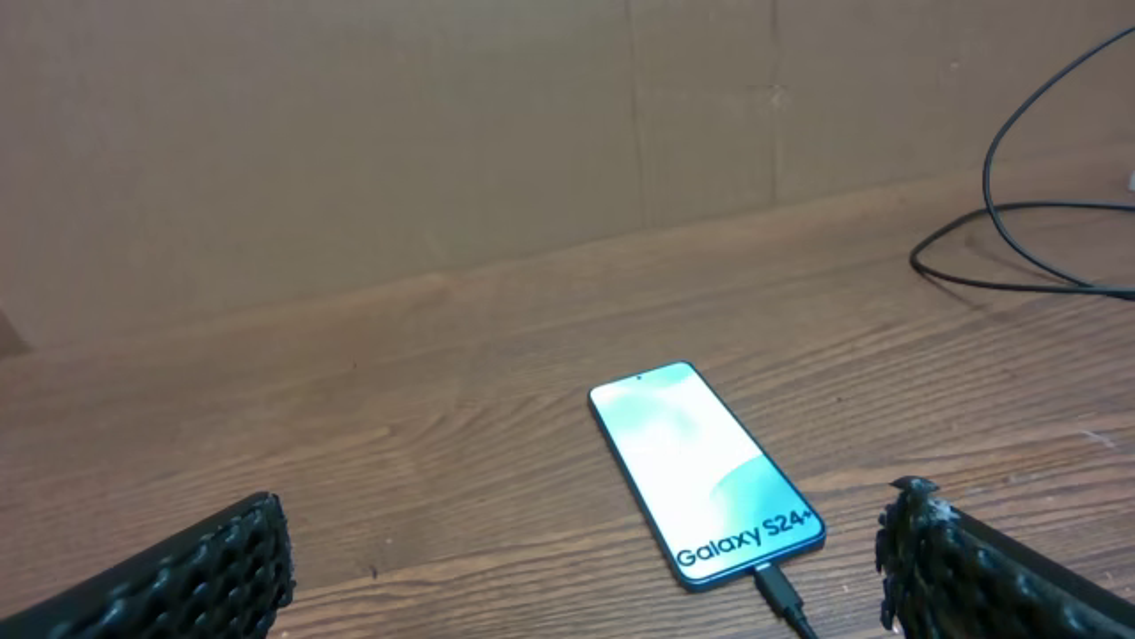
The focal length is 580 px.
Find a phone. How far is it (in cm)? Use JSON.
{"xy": [735, 520], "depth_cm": 28.3}
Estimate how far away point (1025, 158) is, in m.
0.647
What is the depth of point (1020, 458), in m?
0.298
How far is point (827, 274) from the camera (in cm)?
49.2
